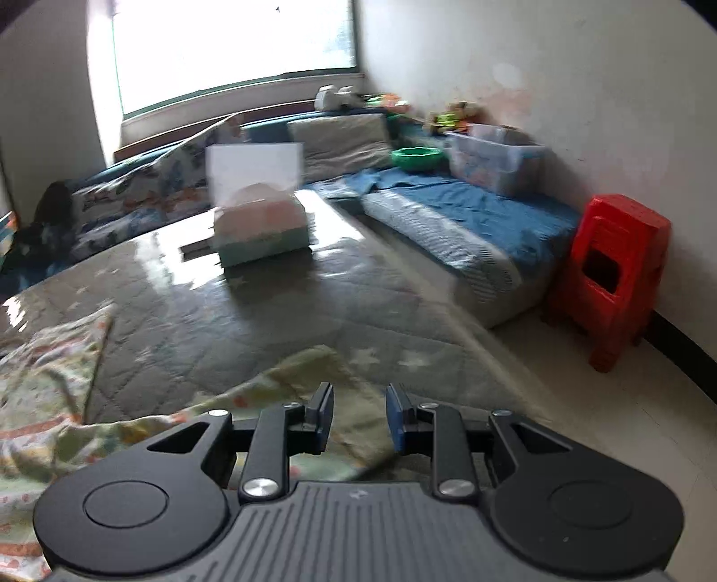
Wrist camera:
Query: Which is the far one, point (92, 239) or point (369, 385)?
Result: Point (92, 239).
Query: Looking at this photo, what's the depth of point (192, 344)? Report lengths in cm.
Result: 26 cm.
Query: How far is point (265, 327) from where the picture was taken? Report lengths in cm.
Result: 28 cm.
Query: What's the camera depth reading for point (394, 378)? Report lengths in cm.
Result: 23 cm.
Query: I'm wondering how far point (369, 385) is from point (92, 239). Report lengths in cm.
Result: 181 cm.
